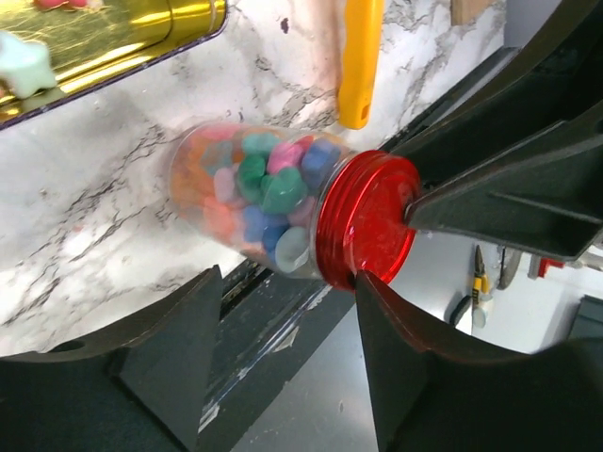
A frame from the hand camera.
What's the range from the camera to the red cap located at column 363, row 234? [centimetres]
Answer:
15.0 centimetres.
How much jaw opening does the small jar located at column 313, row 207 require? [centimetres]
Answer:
6.8 centimetres.
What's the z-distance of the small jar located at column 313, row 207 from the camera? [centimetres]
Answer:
14.6 centimetres.
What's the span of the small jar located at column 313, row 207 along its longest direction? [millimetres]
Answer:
136 millimetres.
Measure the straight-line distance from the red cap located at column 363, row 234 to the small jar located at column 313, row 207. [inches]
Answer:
0.9 inches.
